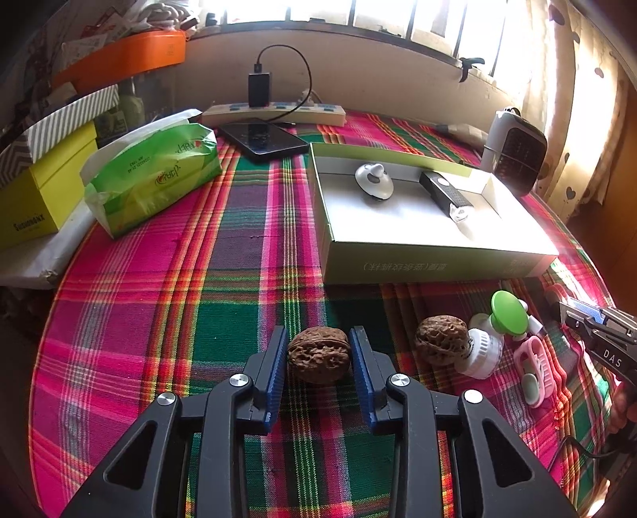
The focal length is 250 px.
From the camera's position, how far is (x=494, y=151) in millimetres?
265

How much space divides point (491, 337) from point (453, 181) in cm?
21.8

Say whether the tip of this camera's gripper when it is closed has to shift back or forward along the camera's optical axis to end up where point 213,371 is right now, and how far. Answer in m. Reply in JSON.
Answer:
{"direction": "back", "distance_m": 0.020}

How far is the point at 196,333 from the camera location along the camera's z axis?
0.12m

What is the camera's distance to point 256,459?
0.279 feet

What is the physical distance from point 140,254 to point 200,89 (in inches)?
18.54

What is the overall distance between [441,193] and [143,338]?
27.4 cm

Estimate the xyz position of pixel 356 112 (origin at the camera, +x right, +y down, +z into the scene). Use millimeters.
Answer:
(87, -354, 463)

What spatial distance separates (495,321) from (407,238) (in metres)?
0.10

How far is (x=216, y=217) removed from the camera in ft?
0.61

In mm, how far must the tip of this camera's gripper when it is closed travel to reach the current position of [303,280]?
38

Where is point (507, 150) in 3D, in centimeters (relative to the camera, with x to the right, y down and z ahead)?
(28.4, -18.1, 25.0)

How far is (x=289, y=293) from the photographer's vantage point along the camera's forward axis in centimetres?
14.6

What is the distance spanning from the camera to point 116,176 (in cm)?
14.8

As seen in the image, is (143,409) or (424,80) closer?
(143,409)

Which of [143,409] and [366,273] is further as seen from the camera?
[366,273]

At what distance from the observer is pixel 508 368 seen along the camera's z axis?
12.0 centimetres

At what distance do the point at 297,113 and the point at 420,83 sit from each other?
351 mm

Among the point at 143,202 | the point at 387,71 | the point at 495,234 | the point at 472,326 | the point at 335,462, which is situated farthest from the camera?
the point at 387,71

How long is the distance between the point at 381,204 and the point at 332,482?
21.2 cm

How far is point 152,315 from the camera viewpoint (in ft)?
0.41

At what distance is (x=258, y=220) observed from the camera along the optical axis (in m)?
0.19

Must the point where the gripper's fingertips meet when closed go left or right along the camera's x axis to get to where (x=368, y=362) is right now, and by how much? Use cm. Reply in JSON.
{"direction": "right", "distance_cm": 2.0}

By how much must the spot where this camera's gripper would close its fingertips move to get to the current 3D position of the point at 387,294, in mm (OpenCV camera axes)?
(45, -20, 21)

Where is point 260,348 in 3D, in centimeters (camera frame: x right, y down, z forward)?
(-3.0, 4.0, 12.2)

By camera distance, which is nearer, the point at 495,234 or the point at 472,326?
the point at 472,326

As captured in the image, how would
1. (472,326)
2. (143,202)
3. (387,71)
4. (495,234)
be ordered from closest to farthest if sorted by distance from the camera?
1. (472,326)
2. (143,202)
3. (495,234)
4. (387,71)
